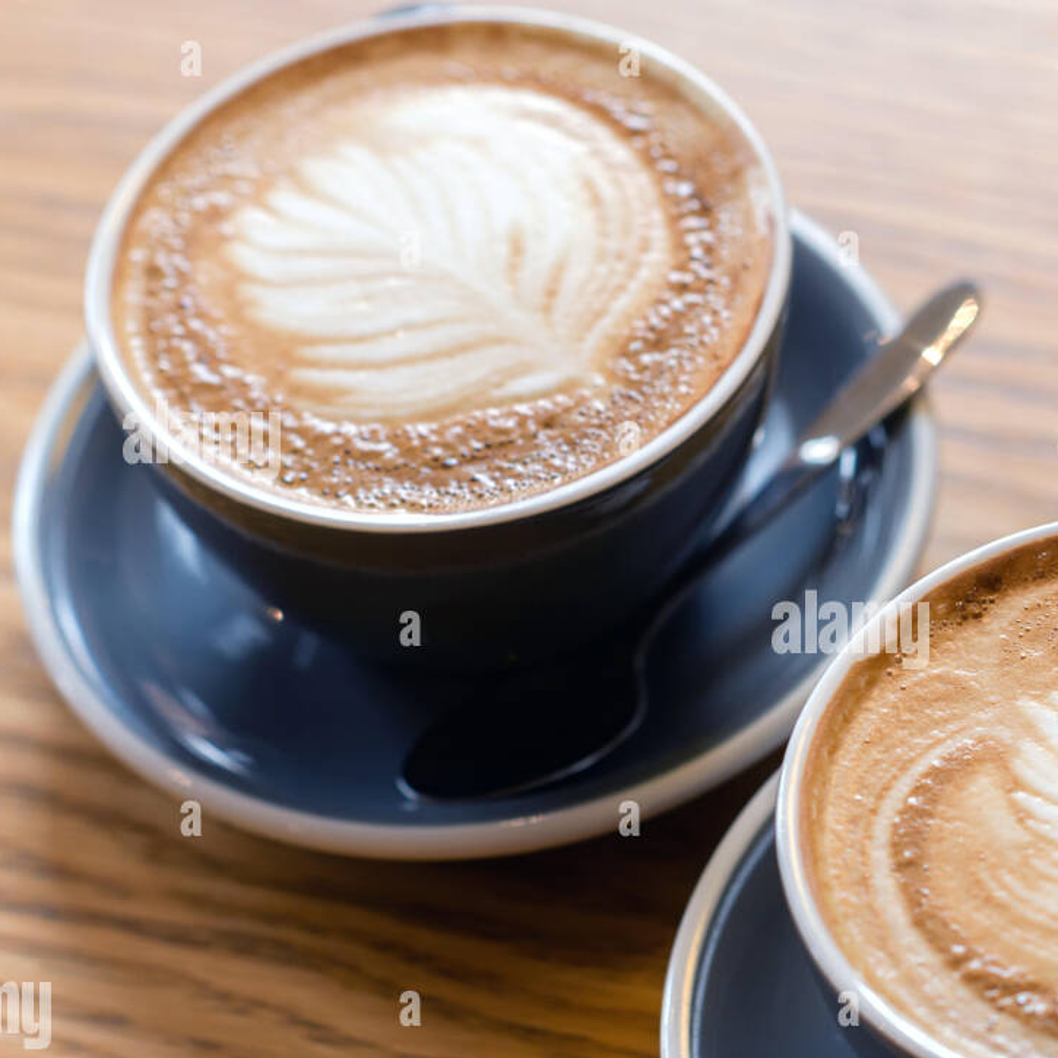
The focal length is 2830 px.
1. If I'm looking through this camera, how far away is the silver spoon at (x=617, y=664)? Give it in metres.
0.466m.
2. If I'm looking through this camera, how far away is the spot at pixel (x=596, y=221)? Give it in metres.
0.469m.
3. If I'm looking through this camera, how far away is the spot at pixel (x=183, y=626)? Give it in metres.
0.475m.
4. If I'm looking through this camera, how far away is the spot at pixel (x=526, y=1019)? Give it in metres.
0.432m.
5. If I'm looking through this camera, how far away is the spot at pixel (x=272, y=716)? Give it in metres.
0.461m.
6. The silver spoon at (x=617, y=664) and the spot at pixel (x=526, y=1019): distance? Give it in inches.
2.6in.
